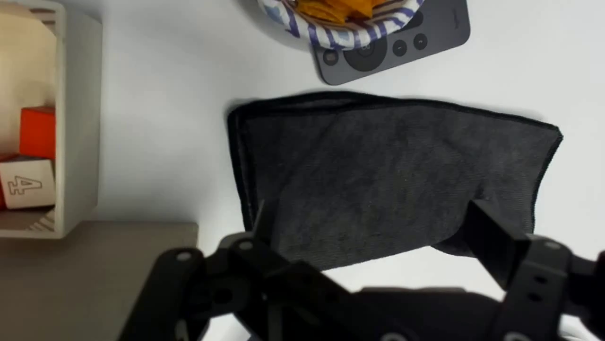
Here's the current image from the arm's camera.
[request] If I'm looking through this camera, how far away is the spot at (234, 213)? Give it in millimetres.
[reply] Roughly 292 millimetres from the viewpoint.
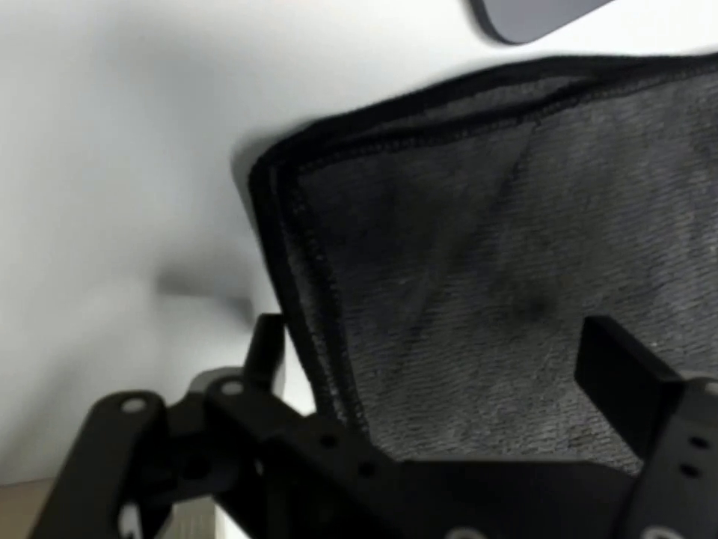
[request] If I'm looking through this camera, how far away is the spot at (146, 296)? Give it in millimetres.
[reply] Roughly 160 millimetres from the viewpoint.
